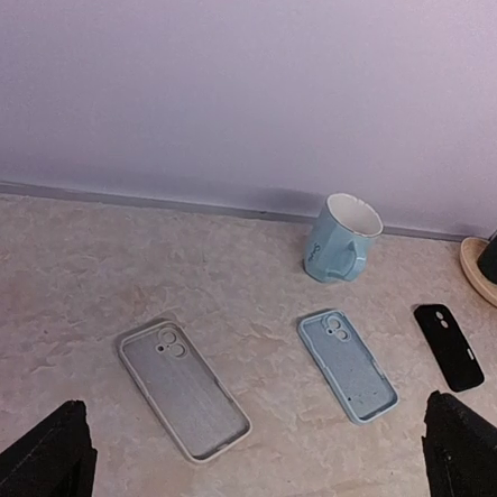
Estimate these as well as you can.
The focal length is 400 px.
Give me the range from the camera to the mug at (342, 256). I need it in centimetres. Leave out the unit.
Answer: 50.2
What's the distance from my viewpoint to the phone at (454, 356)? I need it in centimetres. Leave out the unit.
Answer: 52.5
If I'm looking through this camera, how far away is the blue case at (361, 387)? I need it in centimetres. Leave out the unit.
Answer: 44.0
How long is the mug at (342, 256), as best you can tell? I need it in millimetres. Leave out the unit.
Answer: 125
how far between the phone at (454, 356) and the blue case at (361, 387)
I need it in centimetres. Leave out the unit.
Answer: 19.4
